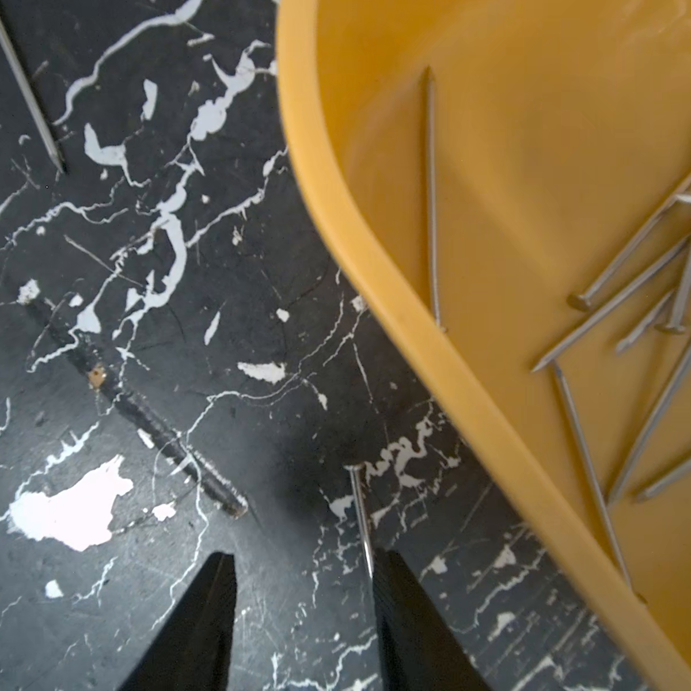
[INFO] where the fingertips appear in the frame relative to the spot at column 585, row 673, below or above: above
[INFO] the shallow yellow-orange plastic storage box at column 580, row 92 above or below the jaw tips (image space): above
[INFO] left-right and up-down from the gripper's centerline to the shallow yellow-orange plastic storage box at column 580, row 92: right: 8 centimetres / up: 10 centimetres
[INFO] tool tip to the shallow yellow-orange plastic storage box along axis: 8 centimetres
